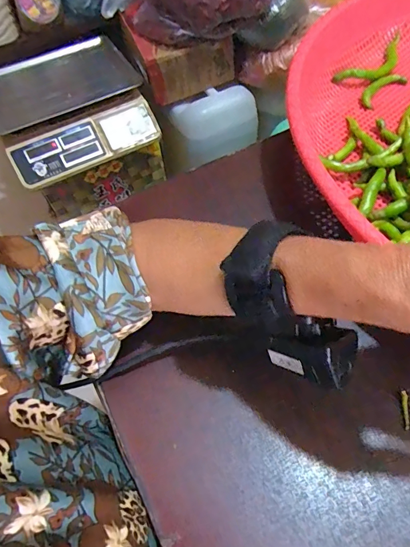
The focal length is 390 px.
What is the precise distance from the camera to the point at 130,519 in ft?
0.77

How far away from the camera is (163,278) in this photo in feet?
0.80

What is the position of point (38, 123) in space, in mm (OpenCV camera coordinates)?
(-338, -305, 798)

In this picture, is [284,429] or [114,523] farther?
[284,429]

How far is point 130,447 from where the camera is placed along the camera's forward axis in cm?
26.4

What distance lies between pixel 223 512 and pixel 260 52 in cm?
96.4

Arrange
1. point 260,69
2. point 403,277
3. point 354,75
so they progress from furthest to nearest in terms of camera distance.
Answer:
point 260,69, point 354,75, point 403,277

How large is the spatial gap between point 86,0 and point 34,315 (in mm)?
1116

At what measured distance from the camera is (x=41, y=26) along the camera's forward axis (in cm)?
99.3

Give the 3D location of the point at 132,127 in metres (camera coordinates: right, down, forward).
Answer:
(-0.161, -0.325, 0.874)

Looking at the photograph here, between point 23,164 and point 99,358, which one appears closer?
point 99,358

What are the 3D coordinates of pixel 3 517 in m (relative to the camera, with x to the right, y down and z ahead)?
(-0.087, 0.106, 0.169)

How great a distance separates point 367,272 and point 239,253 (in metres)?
0.07

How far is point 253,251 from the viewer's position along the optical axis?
0.652 feet

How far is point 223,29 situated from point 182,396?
0.84 meters

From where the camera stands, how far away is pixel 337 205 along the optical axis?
0.28 m

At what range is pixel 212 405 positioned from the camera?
0.904 feet

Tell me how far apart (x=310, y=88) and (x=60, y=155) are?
1.958 ft

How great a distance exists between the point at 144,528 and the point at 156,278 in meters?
0.15

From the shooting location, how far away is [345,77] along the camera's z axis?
1.444 feet

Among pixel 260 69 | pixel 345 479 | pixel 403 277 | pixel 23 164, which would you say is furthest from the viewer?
pixel 260 69

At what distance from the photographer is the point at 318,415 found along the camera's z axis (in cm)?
26.5

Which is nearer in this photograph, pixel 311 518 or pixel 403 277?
pixel 403 277
